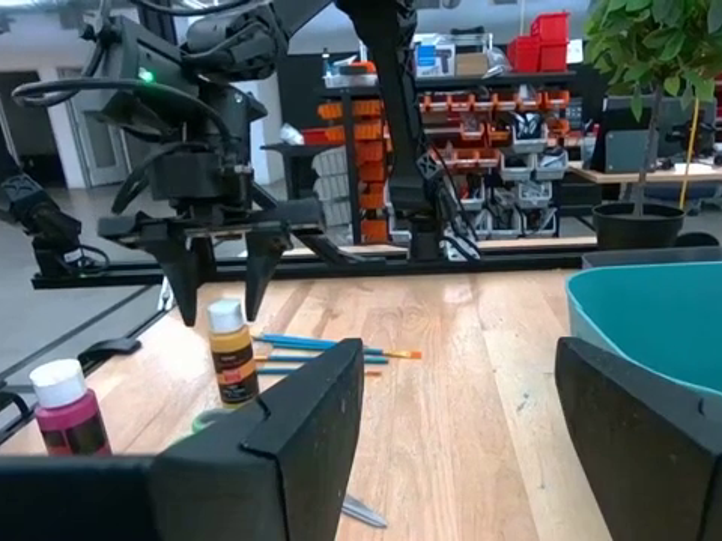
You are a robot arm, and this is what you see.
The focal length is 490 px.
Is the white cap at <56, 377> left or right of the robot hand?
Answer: left
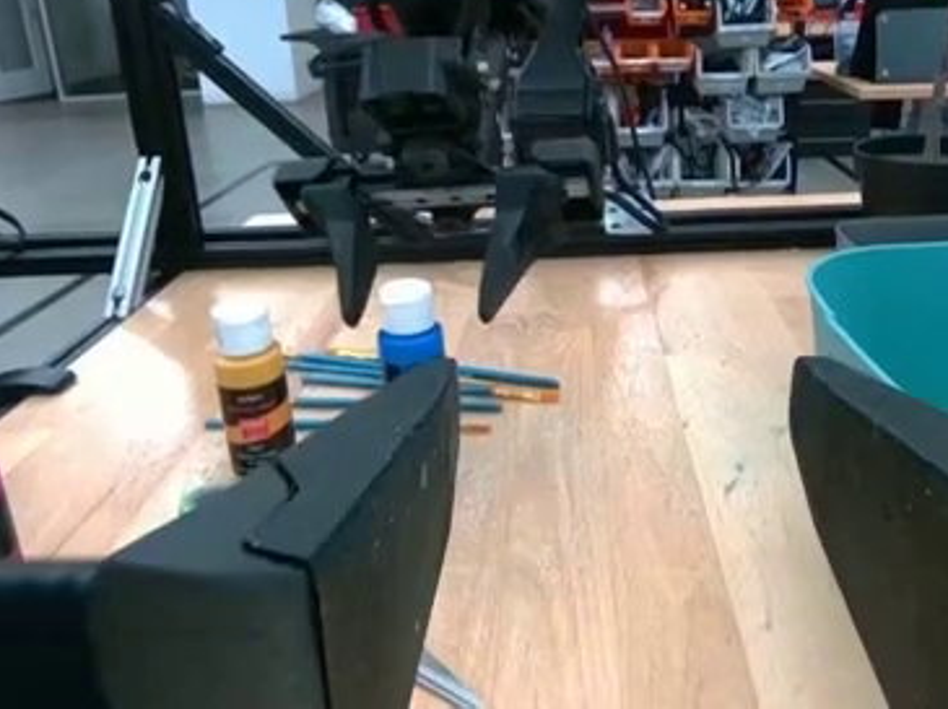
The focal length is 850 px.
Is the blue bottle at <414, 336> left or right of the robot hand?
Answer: left
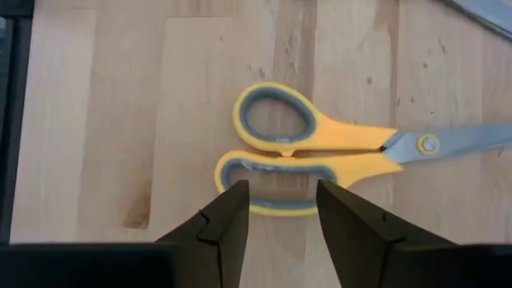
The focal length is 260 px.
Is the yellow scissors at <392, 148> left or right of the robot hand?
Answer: right
